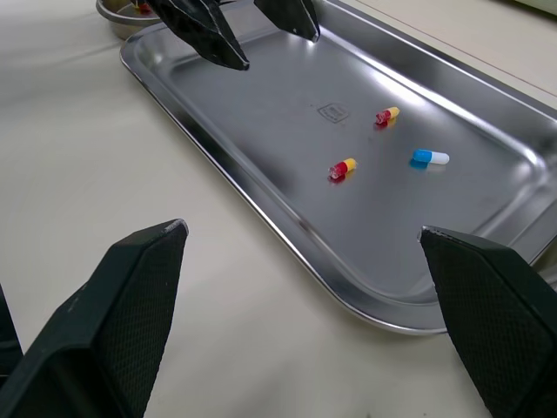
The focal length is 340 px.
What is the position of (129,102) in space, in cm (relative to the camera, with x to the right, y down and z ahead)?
(-11.3, -8.1, 25.5)

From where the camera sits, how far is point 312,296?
0.540 feet

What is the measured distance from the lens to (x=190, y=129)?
8.20 inches

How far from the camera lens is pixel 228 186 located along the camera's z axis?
0.206 metres

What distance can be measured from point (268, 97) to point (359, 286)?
0.171 m

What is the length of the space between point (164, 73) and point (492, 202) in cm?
25.7

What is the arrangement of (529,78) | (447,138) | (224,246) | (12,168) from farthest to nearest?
(529,78)
(447,138)
(12,168)
(224,246)

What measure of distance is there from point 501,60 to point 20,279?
1.312 ft

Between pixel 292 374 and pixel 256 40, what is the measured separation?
285 millimetres

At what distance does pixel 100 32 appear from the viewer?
320 mm

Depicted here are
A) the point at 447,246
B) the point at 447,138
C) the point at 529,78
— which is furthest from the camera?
the point at 529,78

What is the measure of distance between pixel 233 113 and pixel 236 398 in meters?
0.185

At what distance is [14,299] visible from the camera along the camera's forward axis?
0.520 feet

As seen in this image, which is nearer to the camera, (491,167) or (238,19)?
(491,167)

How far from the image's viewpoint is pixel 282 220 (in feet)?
0.553

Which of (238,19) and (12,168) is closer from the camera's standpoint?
(12,168)

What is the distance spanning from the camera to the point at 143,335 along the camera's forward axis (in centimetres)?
7.0

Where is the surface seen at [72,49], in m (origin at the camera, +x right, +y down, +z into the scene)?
(-0.185, -0.143, 0.301)

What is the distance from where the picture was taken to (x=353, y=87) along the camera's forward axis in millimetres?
275

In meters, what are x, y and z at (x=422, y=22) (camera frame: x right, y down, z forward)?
(0.150, -0.196, 0.354)

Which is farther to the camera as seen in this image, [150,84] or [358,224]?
[150,84]

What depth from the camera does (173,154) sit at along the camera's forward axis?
8.74 inches

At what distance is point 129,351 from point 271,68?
268 millimetres
